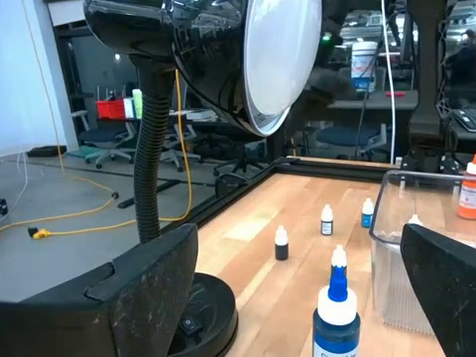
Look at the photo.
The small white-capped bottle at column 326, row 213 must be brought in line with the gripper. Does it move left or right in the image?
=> left
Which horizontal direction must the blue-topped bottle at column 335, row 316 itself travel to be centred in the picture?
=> left
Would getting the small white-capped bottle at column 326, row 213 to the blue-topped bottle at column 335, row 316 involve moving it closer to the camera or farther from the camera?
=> closer
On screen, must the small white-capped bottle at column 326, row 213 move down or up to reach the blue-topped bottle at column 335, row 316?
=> down
